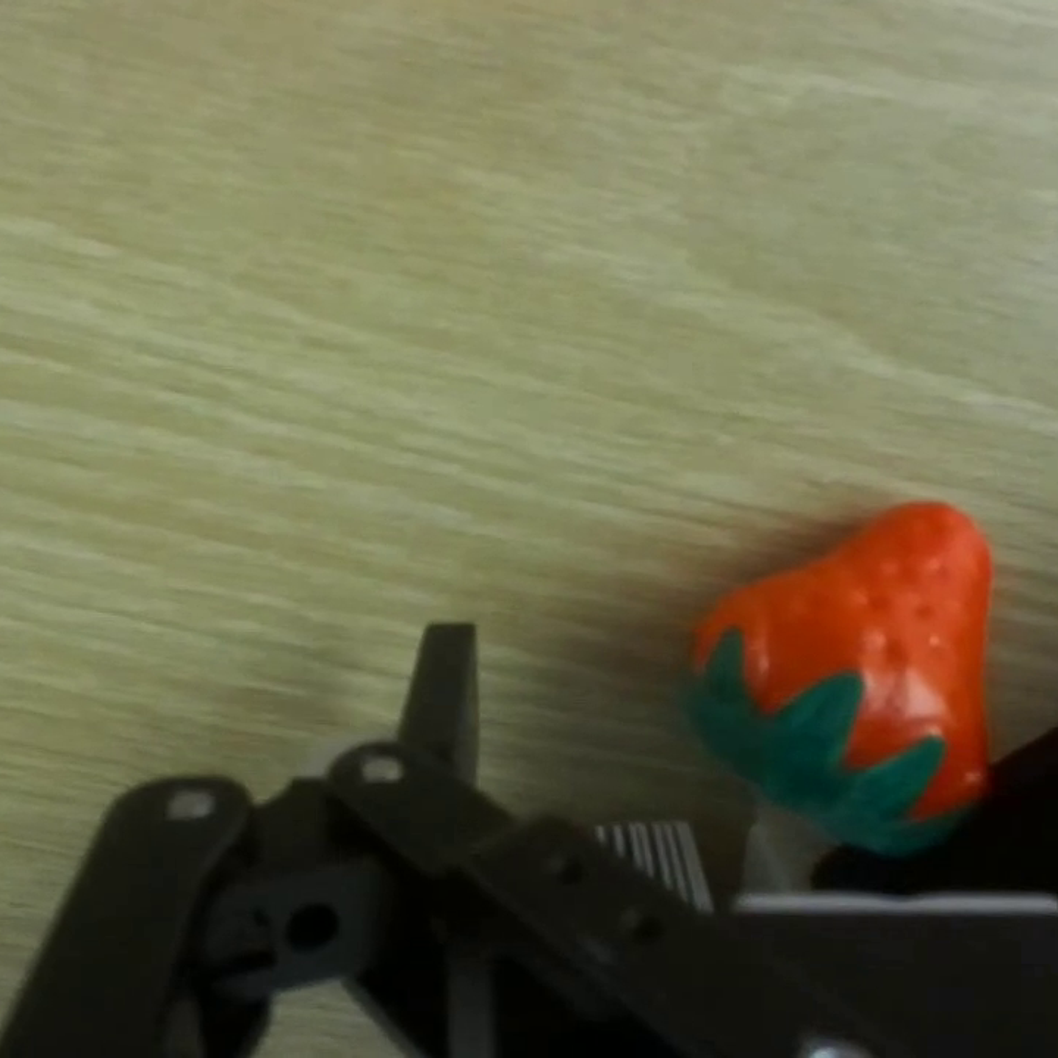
Measure the width of the strawberry toy from the image.

About 39 millimeters

What's the camera depth reading for the strawberry toy?

About 141 millimeters

